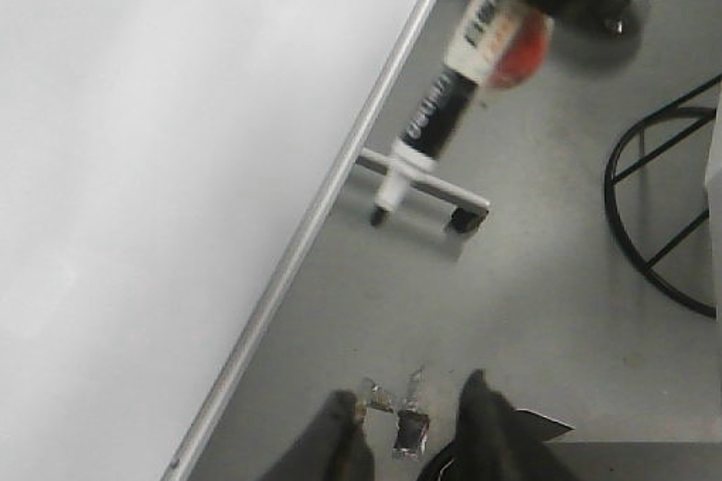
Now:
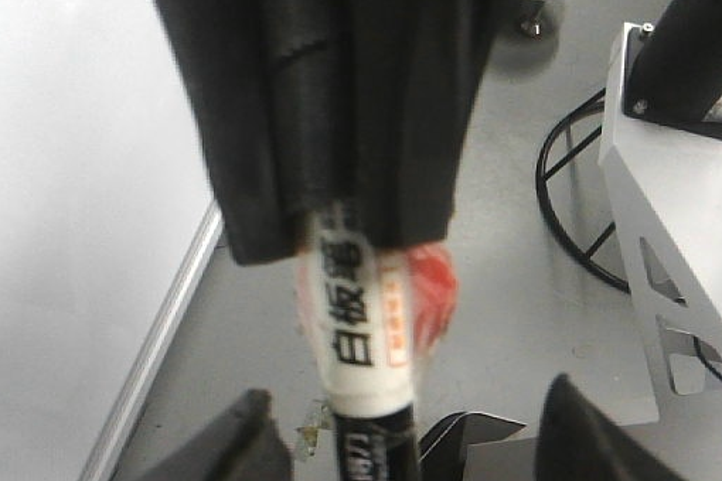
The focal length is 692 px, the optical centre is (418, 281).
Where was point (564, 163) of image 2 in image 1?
[634, 169]
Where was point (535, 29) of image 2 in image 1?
[618, 27]
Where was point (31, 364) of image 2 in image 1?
[160, 323]
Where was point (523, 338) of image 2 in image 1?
[575, 340]
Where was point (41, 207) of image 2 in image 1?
[183, 178]
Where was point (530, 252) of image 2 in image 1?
[591, 255]
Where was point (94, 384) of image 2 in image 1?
[207, 347]
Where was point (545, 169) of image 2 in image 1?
[615, 172]
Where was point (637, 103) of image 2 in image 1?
out of view
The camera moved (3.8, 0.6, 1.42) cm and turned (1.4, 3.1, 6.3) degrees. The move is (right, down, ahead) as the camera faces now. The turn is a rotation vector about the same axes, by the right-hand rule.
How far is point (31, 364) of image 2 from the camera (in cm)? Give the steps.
In image 1: (160, 323)
Lens distortion: small
Corrected for the turn = (160, 323) rotated by (-1.4, -3.1, -6.3) degrees = (123, 372)
Shift in x = 123 - 31 = 92 px
Pixels from centre = 123 - 418 = -295 px
Depth = (focal length * move right - pixels from centre * move ahead) / shift = (692 * 3.8 - (-295) * 1.42) / 92 = (2629.6 - (-418.9)) / 92 = 3048.5 / 92 = 33.1 cm
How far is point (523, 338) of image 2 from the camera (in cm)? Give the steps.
In image 1: (575, 340)
Lens distortion: small
Corrected for the turn = (575, 340) rotated by (-1.4, -3.1, -6.3) degrees = (543, 341)
Shift in x = 543 - 523 = 20 px
Pixels from centre = 543 - 418 = 125 px
Depth = (focal length * move right - pixels from centre * move ahead) / shift = (692 * 3.8 - 125 * 1.42) / 20 = (2629.6 - 177.5) / 20 = 2452.1 / 20 = 122.6 cm
